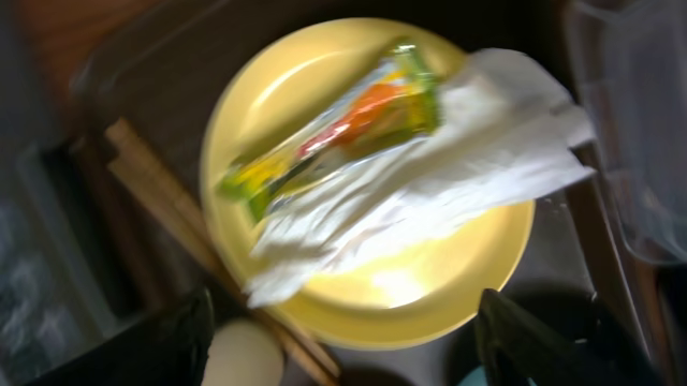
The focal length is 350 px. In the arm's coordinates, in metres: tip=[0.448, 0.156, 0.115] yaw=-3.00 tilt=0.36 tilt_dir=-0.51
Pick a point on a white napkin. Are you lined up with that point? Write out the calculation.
White napkin: pixel (495, 161)
Where the gripper would land: (394, 219)
Offset right in the picture ≈ 0.045 m
Offset up in the picture ≈ 0.035 m
Picture right, in the arm's axes = (cos(yaw), sin(yaw)) = (cos(-3.00), sin(-3.00)) = (-0.990, -0.141)
Picture up, in the arm's axes = (-sin(yaw), cos(yaw)) = (0.141, -0.990)
Move = offset right × picture right + offset up × picture up = 0.045 × (-0.990, -0.141) + 0.035 × (0.141, -0.990) = (-0.040, -0.041) m
Goal = tip + move = (0.448, 0.156) + (-0.040, -0.041) = (0.408, 0.115) m
Distance to move = √((-0.040)² + (-0.041)²) = 0.057 m
Lined up (within 0.02 m)? 0.057 ≥ 0.02, so no
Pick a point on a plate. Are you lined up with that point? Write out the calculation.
Plate: pixel (388, 306)
Where the gripper would land: (394, 219)
Offset right in the picture ≈ -0.005 m
Offset up in the picture ≈ -0.064 m
Picture right, in the arm's axes = (cos(yaw), sin(yaw)) = (cos(-3.00), sin(-3.00)) = (-0.990, -0.141)
Picture up, in the arm's axes = (-sin(yaw), cos(yaw)) = (0.141, -0.990)
Move = offset right × picture right + offset up × picture up = -0.005 × (-0.990, -0.141) + (-0.064) × (0.141, -0.990) = (-0.004, 0.064) m
Goal = tip + move = (0.448, 0.156) + (-0.004, 0.064) = (0.444, 0.220) m
Distance to move = √((-0.004)² + 0.064²) = 0.064 m
Lined up (within 0.02 m)? 0.064 ≥ 0.02, so no
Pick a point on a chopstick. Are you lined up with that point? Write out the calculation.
Chopstick: pixel (136, 167)
Where the gripper would land: (394, 219)
Offset right in the picture ≈ -0.197 m
Offset up in the picture ≈ 0.016 m
Picture right, in the arm's axes = (cos(yaw), sin(yaw)) = (cos(-3.00), sin(-3.00)) = (-0.990, -0.141)
Picture up, in the arm's axes = (-sin(yaw), cos(yaw)) = (0.141, -0.990)
Move = offset right × picture right + offset up × picture up = -0.197 × (-0.990, -0.141) + 0.016 × (0.141, -0.990) = (0.197, 0.012) m
Goal = tip + move = (0.448, 0.156) + (0.197, 0.012) = (0.645, 0.168) m
Distance to move = √(0.197² + 0.012²) = 0.197 m
Lined up (within 0.02 m)? 0.197 ≥ 0.02, so no
